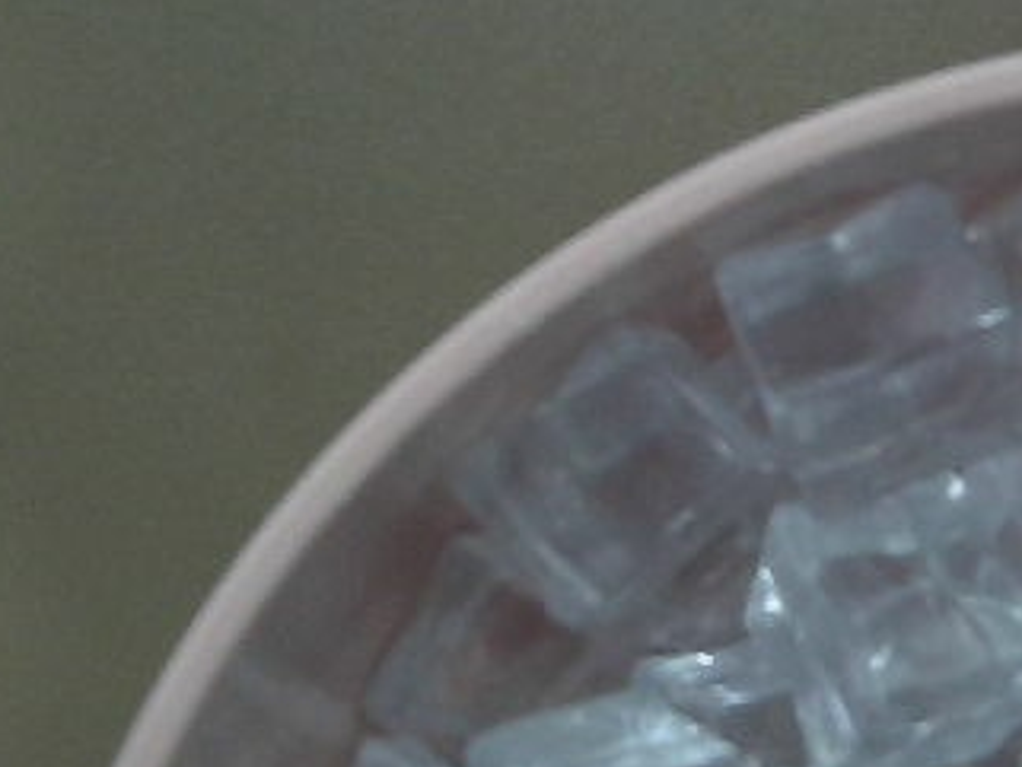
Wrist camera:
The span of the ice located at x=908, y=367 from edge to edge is 2.7 cm.
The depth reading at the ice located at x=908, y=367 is 15.2 cm.
